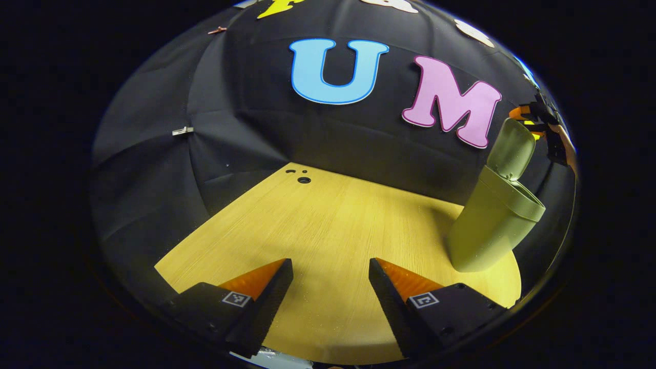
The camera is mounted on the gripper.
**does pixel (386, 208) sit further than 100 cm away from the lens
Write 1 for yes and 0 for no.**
0

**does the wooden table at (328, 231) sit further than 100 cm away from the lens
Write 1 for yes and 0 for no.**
0

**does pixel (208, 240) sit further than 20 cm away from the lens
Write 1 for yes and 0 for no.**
1

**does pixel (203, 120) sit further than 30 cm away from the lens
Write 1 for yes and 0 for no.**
1

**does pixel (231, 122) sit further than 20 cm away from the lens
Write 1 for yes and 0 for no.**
1

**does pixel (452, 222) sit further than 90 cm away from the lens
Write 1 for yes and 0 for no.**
0

